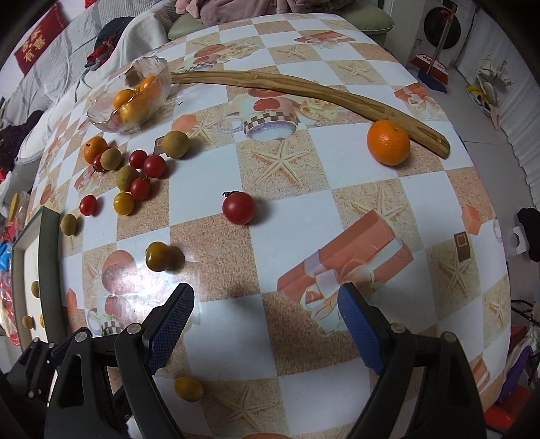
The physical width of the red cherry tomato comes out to 23 mm.
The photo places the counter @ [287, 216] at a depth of 149 mm.
